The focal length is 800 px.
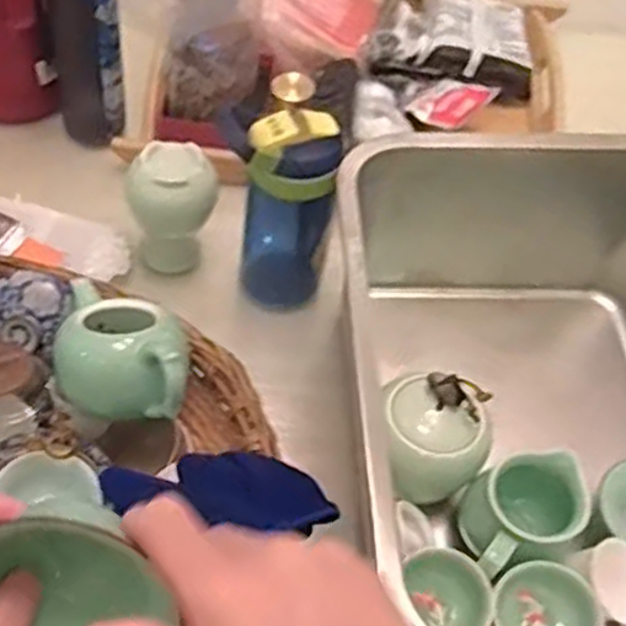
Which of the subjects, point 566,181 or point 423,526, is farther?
point 566,181

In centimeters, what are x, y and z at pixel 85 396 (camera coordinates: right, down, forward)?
(-14.2, 5.2, 48.3)

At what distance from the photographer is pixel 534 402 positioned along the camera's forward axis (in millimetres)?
680

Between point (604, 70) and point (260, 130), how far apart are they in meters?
0.668

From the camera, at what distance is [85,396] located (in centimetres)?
48.3

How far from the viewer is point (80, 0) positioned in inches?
27.07

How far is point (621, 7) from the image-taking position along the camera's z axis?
6.348 ft

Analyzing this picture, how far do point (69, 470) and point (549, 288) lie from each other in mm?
464

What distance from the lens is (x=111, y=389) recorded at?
0.476 metres

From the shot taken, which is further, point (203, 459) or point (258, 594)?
point (203, 459)

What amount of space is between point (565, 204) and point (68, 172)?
1.502ft

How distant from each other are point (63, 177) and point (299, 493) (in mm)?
474

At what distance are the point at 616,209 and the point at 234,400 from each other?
357 millimetres

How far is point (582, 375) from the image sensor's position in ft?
2.328

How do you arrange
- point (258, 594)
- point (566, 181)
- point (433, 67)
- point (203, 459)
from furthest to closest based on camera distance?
point (433, 67) → point (566, 181) → point (203, 459) → point (258, 594)

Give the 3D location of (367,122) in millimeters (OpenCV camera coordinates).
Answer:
(44, -170, 775)

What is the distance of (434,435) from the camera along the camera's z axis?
0.576 metres

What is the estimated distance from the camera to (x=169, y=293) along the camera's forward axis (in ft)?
2.329

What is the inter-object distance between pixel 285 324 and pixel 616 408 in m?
0.275

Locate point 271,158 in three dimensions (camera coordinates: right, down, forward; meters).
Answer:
(-0.031, -0.106, 0.577)

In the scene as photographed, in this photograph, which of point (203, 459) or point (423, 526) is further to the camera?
point (423, 526)

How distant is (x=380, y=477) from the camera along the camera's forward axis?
455 mm

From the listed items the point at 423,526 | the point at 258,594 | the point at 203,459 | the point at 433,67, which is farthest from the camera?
the point at 433,67
